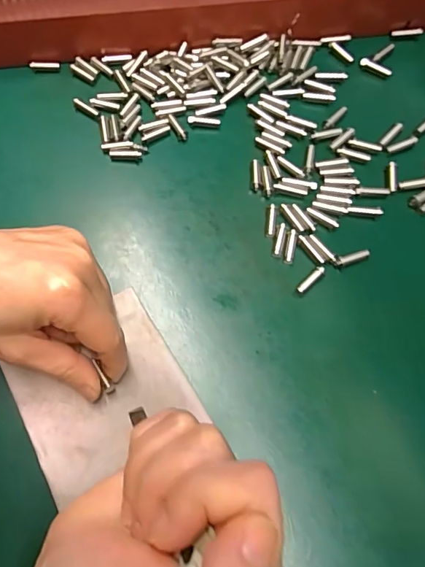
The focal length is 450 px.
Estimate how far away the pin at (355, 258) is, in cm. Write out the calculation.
Endpoints: (336, 263), (370, 253)
True size ≈ 2.1 cm
Size in pixels = √((370 − 336)² + (263 − 253)²) = 35 px
Depth = focal length × true size / size in pixels = 450 × 2.1 / 35 = 27.0 cm
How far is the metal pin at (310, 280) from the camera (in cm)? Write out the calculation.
Endpoints: (297, 293), (324, 267)
True size ≈ 2.2 cm
Size in pixels = √((324 − 297)² + (293 − 267)²) = 37 px
Depth = focal length × true size / size in pixels = 450 × 2.2 / 37 = 26.8 cm
